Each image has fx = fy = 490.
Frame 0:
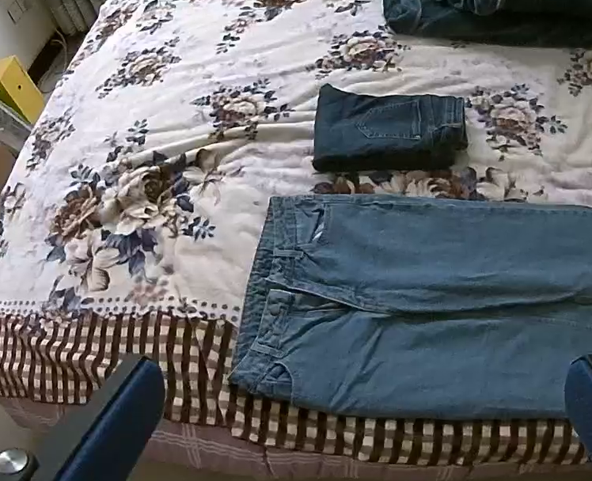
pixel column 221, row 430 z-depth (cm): 73.7
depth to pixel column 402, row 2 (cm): 112.3
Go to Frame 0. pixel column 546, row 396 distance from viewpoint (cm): 63.2
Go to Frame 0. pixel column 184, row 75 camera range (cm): 116.2
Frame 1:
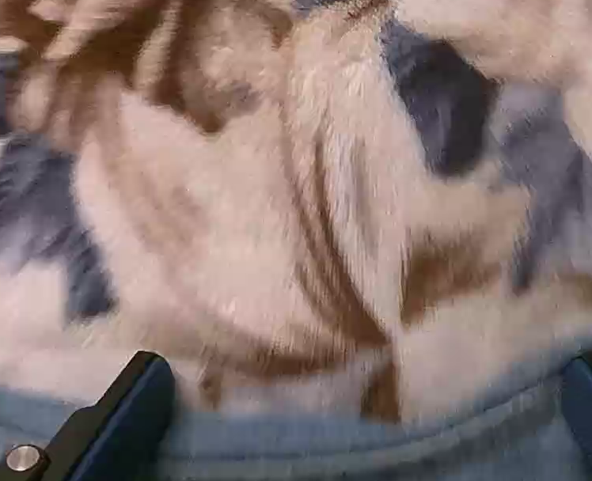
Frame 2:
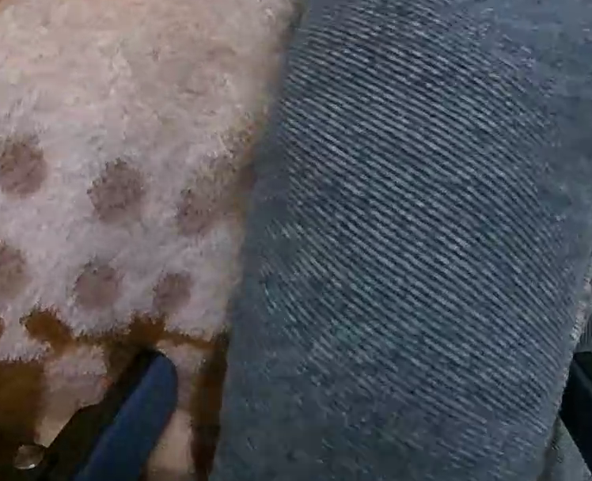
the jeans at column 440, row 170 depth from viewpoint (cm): 7.2
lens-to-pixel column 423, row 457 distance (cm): 7.2
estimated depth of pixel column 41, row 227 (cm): 7.8
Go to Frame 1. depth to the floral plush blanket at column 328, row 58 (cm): 12.0
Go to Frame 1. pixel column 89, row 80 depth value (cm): 13.9
